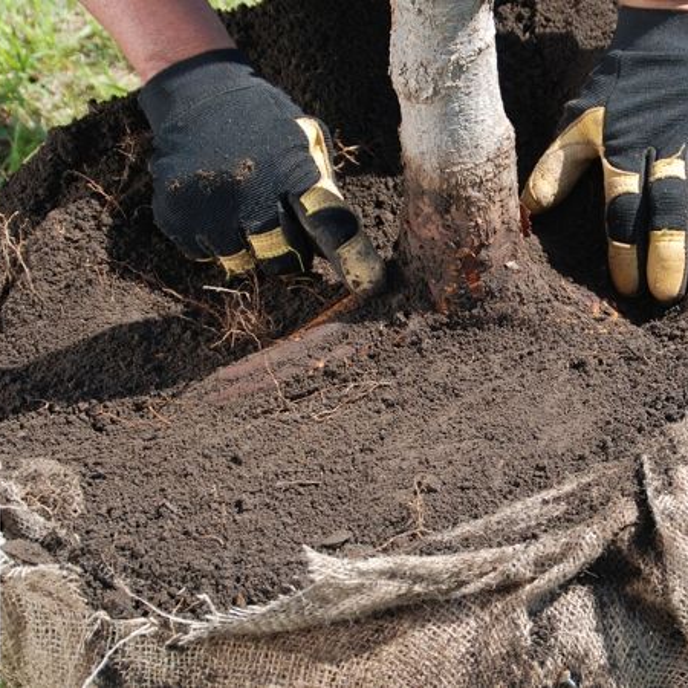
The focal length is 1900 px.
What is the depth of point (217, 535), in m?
1.179
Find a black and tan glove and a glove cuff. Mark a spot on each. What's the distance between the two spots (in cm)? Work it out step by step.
Black and tan glove: pixel (248, 175), depth: about 131.8 cm
Glove cuff: pixel (193, 83), depth: about 136.3 cm
Offset across the image: about 8.4 cm
Depth offset = 136.3 - 131.8 = 4.5 cm
Total distance = sqrt(offset across the image^2 + depth offset^2) = sqrt(8.4^2 + 4.5^2) = 9.5 cm
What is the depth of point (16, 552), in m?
1.158
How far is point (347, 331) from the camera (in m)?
1.330
